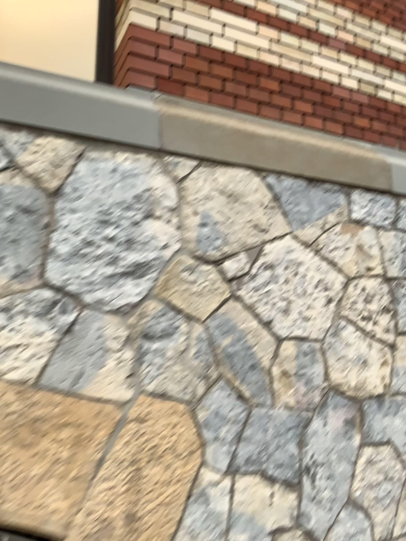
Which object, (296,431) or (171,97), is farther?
(171,97)

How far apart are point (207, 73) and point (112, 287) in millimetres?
1114

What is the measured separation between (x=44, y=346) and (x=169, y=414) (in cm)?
50

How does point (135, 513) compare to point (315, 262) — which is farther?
point (315, 262)

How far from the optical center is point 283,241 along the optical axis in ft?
6.47

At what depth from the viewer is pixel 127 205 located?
168cm

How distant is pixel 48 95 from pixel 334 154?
4.33 feet

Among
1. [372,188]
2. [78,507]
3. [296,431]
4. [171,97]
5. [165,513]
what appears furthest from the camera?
[372,188]

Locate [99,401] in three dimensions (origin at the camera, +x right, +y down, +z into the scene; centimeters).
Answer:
(-34, 46, 151)

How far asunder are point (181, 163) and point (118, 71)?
50cm

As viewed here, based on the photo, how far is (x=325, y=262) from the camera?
6.76ft

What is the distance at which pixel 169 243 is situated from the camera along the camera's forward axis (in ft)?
5.66

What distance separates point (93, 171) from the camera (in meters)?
1.64

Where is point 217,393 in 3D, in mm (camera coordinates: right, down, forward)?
(60, 489, 1718)

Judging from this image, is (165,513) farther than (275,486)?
No

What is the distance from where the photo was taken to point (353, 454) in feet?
6.40

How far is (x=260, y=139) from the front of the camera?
6.58 feet

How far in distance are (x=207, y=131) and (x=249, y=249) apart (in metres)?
0.53

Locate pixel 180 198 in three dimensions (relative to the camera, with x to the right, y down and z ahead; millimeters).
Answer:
(-88, -260, 1779)

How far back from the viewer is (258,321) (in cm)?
185

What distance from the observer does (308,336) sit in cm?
195

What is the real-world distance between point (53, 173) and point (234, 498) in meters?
1.35

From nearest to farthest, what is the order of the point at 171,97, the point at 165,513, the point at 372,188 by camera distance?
the point at 165,513
the point at 171,97
the point at 372,188
